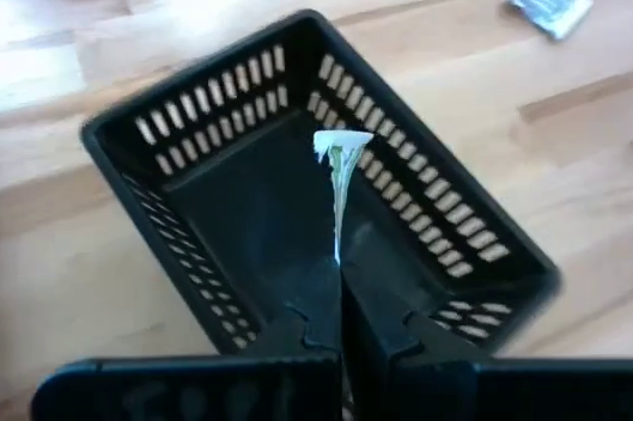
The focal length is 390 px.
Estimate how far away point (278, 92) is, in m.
0.197
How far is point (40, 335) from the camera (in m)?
0.168
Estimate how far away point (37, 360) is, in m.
0.164
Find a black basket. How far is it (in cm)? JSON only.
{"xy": [199, 147], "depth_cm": 18.8}
